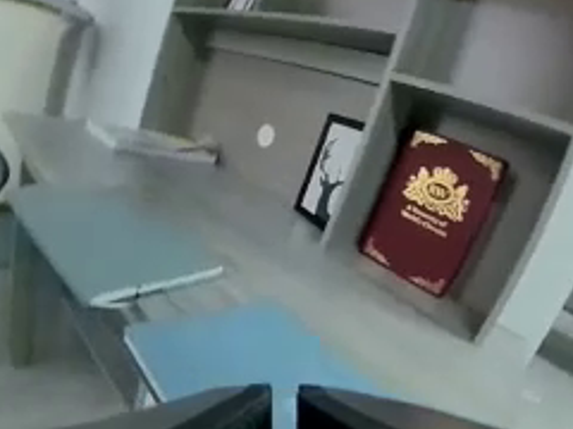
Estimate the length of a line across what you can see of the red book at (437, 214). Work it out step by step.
Real size ≈ 16.4 cm
Edge pixels: (383, 190), (484, 235)
Apparent size = √((484 - 383)² + (235 - 190)²) = 111 px
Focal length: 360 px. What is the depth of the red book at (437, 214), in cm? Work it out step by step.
Depth = focal length · real size / apparent size = 360 · 16.4 / 111 = 53.2 cm
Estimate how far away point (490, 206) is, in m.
0.461
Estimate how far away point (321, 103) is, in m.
0.687
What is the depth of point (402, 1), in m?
0.575
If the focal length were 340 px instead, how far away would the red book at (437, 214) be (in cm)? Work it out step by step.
Depth = focal length · real size / apparent size = 340 · 16.4 / 111 = 50.2 cm
